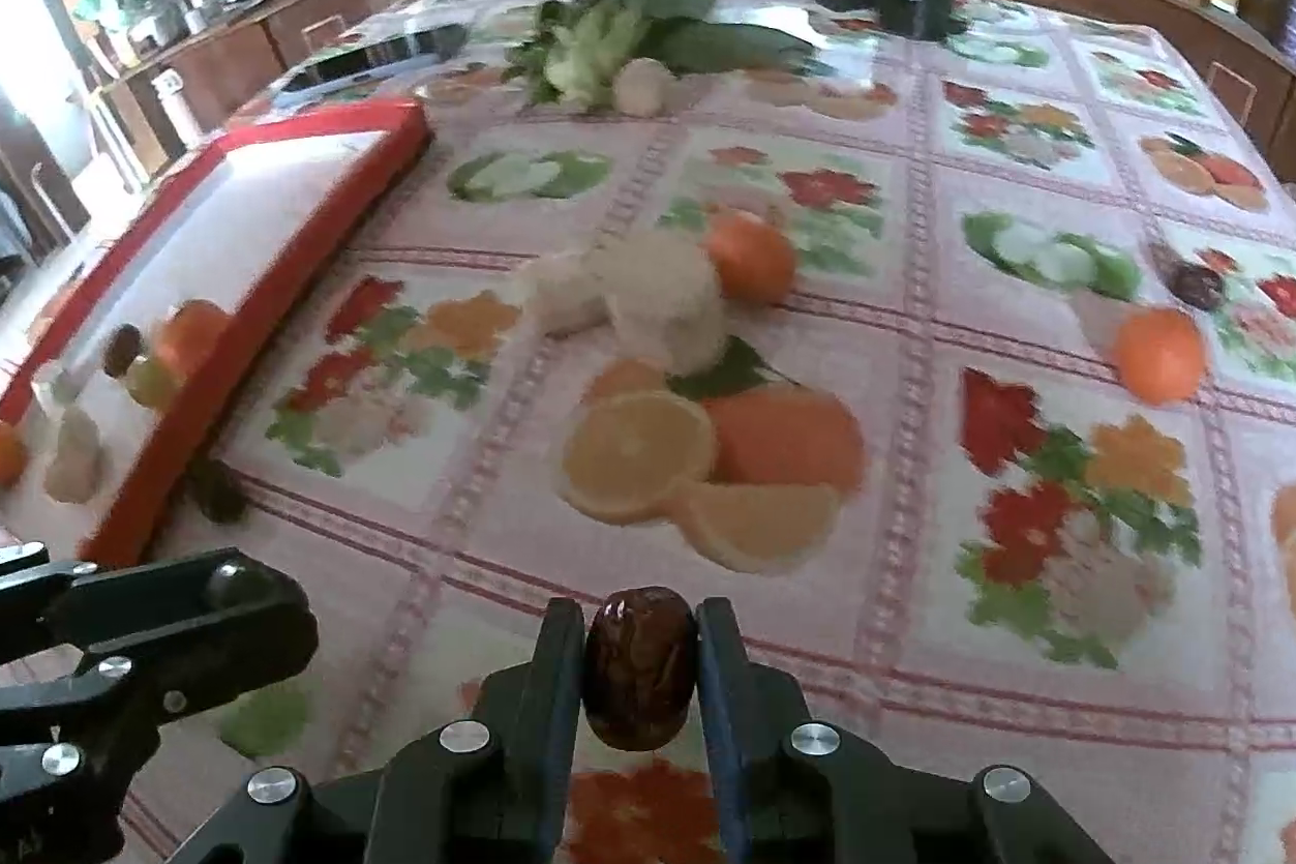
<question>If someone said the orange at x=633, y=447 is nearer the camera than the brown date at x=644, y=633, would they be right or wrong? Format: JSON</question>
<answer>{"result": "wrong"}</answer>
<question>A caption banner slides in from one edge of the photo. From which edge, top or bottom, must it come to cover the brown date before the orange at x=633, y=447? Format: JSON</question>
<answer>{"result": "bottom"}</answer>
